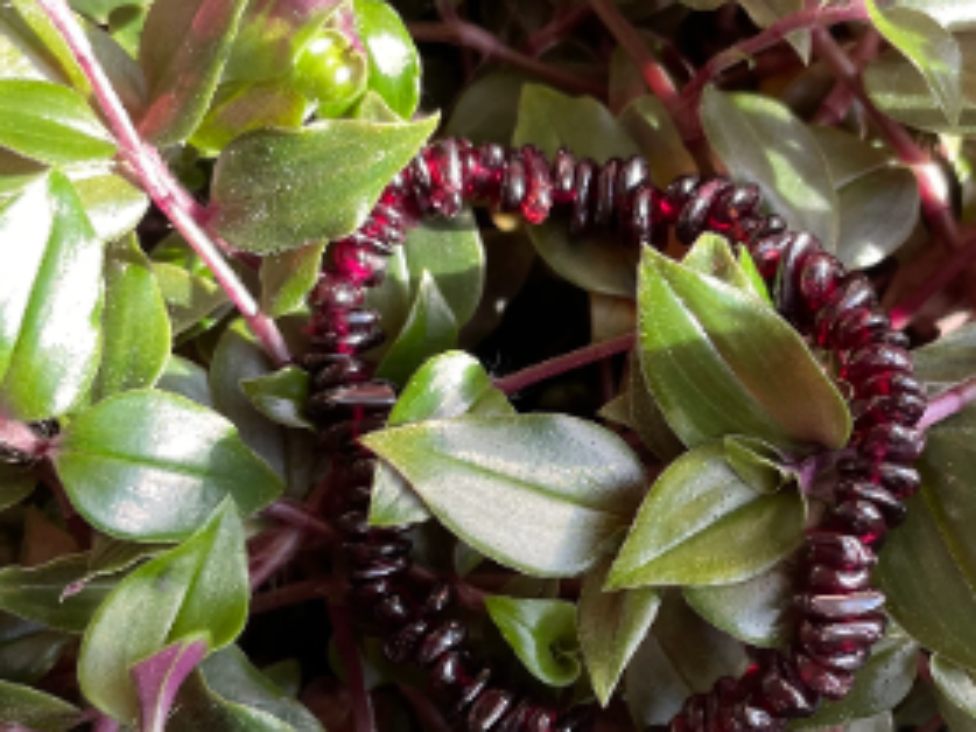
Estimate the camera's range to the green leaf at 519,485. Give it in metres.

0.214m

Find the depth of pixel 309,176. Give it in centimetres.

21.3cm

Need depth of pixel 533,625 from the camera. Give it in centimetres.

22.2cm

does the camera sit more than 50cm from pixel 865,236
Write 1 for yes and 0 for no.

0

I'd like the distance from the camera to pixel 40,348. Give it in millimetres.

206mm

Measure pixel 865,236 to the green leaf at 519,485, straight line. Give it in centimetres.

6.8cm

